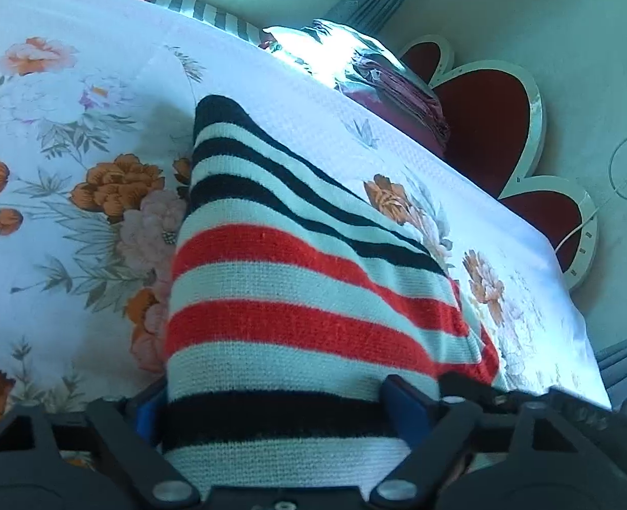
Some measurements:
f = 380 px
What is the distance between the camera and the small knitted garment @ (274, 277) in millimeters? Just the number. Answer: 137
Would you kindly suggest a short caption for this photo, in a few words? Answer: Striped knitwear on a floral sheet
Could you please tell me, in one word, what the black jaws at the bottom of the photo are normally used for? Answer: Gripping
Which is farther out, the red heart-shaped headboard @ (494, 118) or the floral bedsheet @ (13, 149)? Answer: red heart-shaped headboard
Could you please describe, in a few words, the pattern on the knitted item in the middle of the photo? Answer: Black, red and whitish stripes
